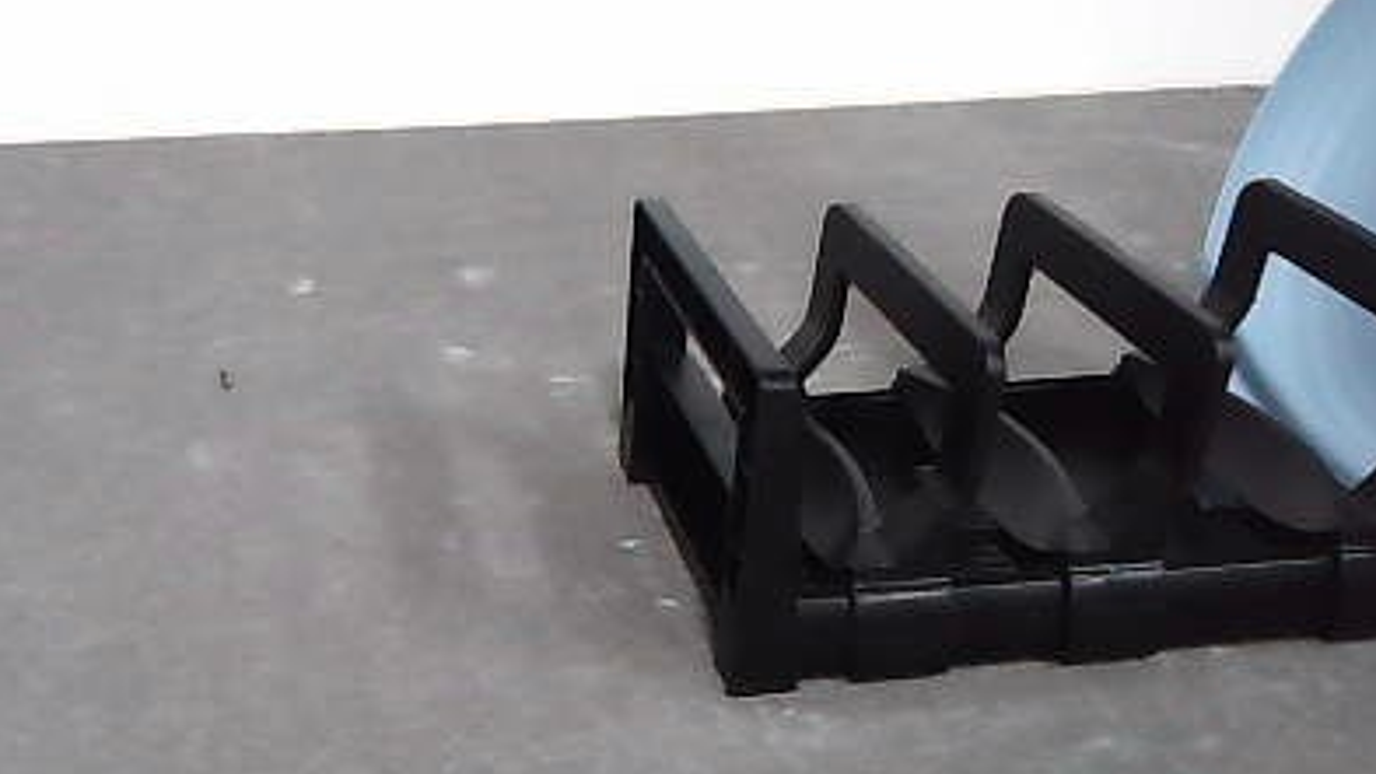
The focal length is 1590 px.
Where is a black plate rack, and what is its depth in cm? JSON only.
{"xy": [964, 513], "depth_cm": 36.0}
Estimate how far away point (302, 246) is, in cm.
61.5
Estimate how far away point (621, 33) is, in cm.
75.7
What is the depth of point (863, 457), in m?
0.425
